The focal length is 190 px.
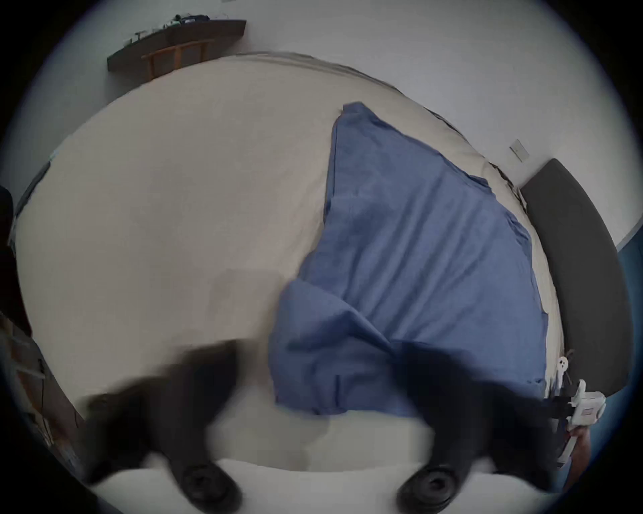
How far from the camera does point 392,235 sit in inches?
7.05

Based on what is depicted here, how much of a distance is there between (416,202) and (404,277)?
0.11m

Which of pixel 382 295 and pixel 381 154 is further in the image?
pixel 381 154

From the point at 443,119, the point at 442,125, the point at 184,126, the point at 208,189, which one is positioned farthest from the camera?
the point at 443,119

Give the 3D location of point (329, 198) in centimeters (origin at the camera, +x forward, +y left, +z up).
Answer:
(18.0, -0.7, 5.8)

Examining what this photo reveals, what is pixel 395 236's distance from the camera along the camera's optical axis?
18.0 centimetres

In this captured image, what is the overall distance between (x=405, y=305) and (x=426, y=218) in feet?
0.39

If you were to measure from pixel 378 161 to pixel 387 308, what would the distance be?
0.639 feet

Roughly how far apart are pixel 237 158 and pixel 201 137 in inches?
2.92

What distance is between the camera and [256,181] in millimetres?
164

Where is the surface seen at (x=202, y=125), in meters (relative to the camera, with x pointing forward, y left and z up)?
(0.183, 0.160, 0.177)

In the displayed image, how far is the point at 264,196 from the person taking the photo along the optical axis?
0.16m

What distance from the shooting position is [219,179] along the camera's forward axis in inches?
6.04

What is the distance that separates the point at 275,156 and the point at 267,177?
3.8 centimetres

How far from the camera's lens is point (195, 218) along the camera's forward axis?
5.25 inches

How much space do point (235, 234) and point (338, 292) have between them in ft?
0.30

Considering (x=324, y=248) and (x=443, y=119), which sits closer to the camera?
(x=324, y=248)

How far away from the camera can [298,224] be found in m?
0.16

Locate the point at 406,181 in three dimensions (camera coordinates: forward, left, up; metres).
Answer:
(0.228, -0.114, 0.103)

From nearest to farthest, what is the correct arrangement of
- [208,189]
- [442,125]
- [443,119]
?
1. [208,189]
2. [442,125]
3. [443,119]

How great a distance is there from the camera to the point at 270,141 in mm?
197

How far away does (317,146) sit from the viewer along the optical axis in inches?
8.52

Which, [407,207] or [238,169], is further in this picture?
[407,207]
